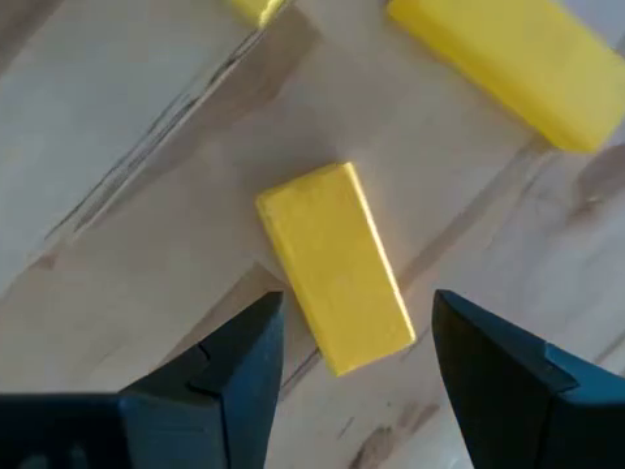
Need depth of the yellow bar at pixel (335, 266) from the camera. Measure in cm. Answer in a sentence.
The yellow bar at pixel (335, 266) sits 12.2 centimetres from the camera.
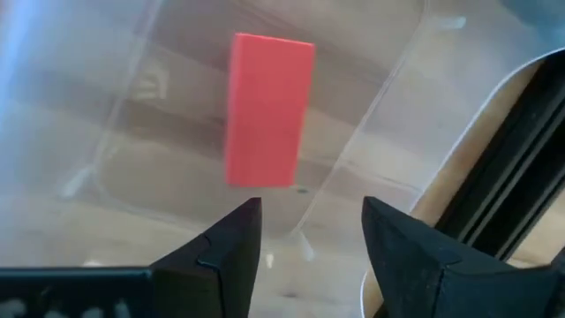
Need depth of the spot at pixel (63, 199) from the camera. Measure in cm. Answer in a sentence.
The spot at pixel (63, 199) sits 14.2 centimetres from the camera.
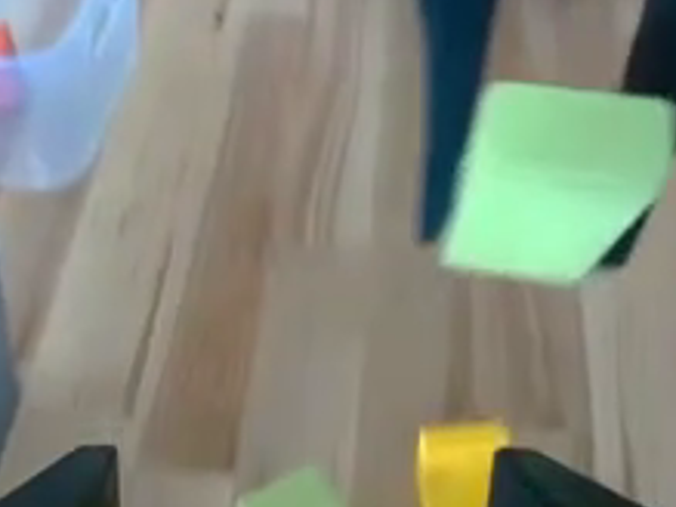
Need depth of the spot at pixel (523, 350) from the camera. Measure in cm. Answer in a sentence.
The spot at pixel (523, 350) sits 41.4 centimetres from the camera.
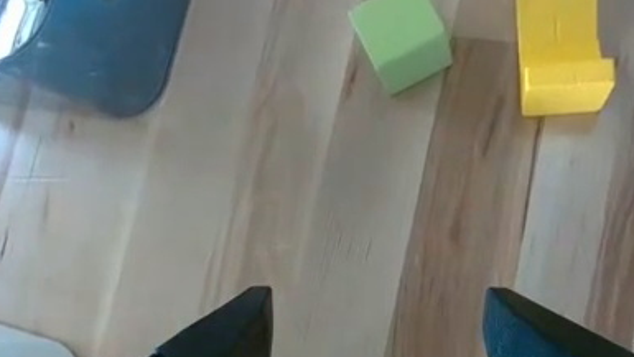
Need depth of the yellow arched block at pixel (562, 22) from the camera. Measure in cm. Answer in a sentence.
The yellow arched block at pixel (562, 22) sits 21.2 centimetres from the camera.
